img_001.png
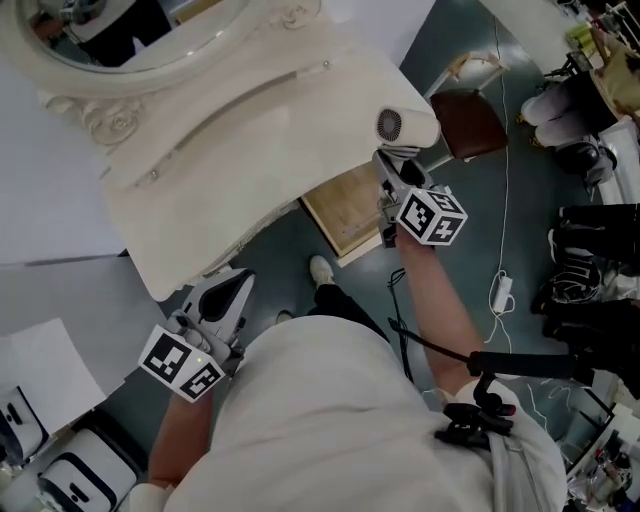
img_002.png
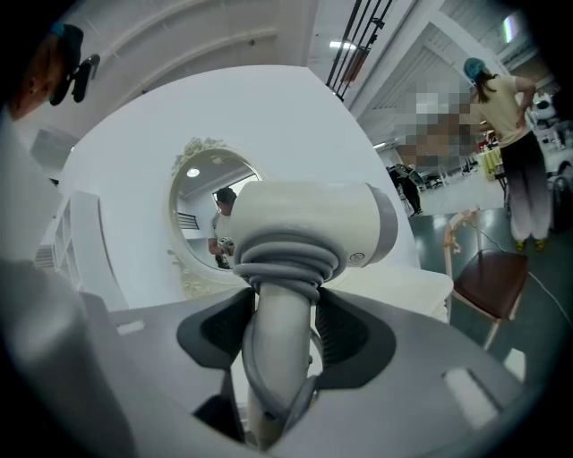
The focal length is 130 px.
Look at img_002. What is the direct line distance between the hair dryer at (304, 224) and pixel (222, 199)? About 62.4 cm
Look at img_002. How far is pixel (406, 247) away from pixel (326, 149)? About 73.6 cm
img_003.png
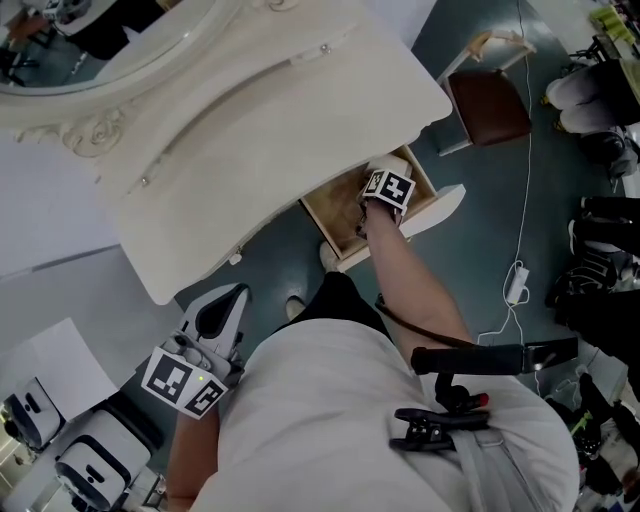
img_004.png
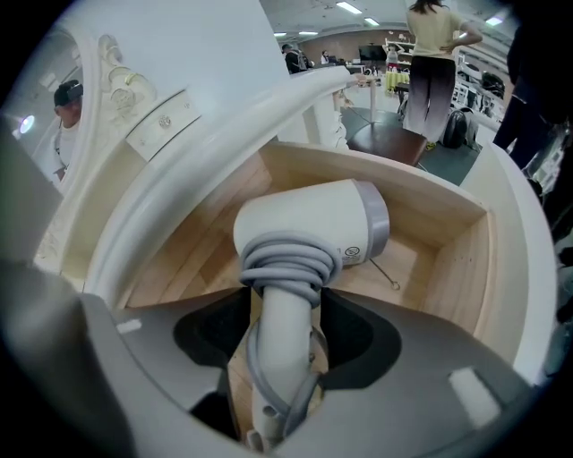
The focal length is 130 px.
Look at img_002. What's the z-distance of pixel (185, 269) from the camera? About 52.5 cm
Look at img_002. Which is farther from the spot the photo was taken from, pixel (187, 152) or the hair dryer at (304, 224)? Pixel (187, 152)
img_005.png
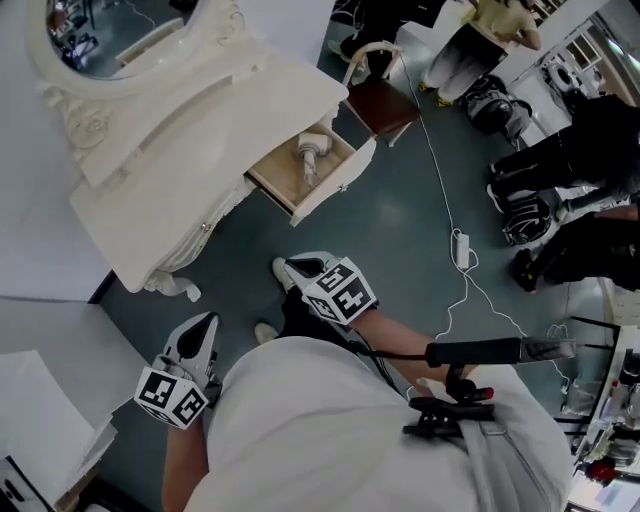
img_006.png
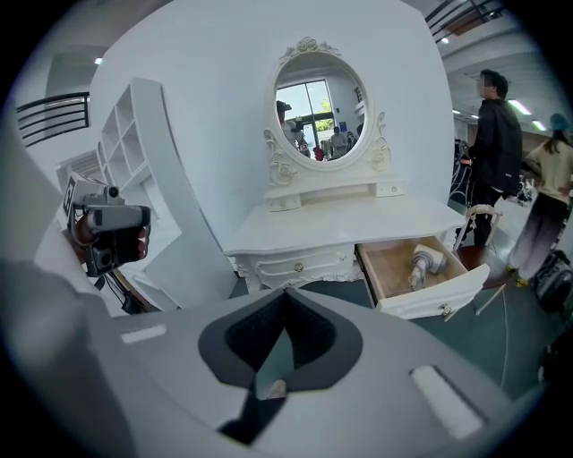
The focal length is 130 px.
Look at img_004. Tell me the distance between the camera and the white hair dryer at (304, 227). About 9.5 cm
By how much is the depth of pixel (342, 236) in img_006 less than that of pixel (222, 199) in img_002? 16.7 cm
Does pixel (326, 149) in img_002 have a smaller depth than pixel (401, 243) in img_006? No
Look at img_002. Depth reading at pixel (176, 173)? About 53.4 cm
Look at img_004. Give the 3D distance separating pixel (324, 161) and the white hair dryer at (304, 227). About 7.6 cm
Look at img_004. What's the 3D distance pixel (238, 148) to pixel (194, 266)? About 18.2 cm
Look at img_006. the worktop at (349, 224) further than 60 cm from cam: No
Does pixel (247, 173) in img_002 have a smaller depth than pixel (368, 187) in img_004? No
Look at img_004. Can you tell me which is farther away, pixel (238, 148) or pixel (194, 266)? Pixel (194, 266)
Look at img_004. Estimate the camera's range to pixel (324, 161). About 12.5 cm
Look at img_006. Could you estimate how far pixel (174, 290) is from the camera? About 71.4 cm
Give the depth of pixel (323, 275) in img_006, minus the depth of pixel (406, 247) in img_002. -12.5 cm
